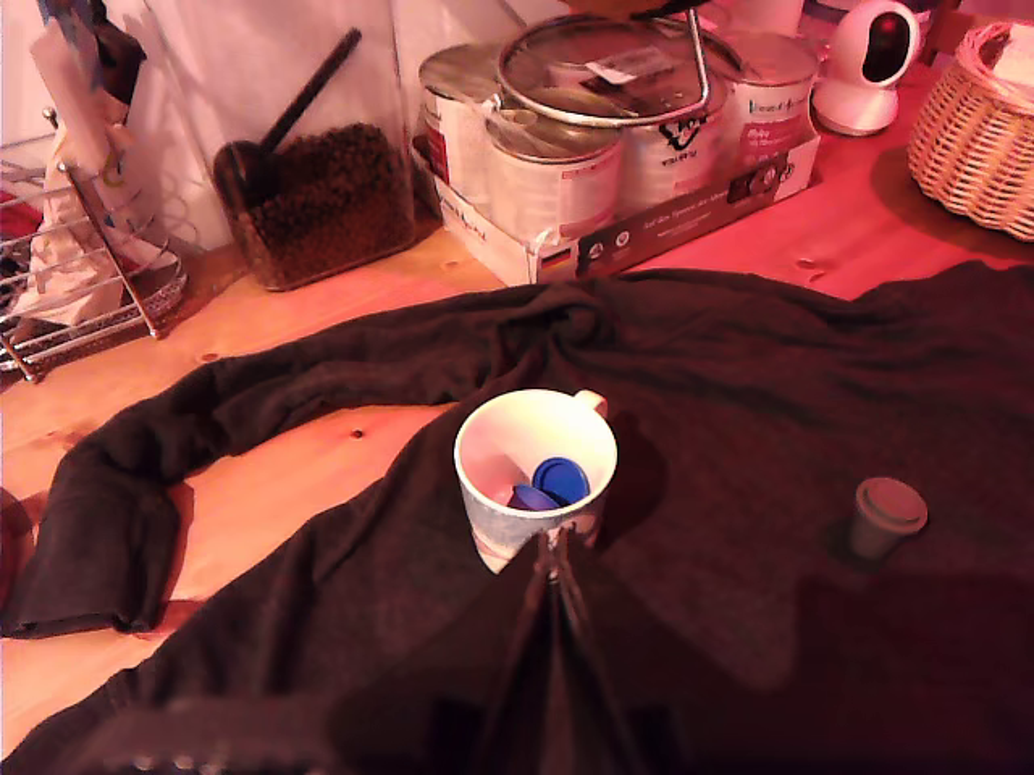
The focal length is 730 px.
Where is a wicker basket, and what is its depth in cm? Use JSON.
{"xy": [971, 146], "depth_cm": 58.8}
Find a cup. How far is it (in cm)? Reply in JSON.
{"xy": [522, 428], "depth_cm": 41.1}
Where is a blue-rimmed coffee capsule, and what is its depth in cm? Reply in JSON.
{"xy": [558, 477], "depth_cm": 42.0}
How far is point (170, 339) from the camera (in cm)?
54.5
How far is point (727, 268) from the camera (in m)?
0.60
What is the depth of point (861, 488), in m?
0.40
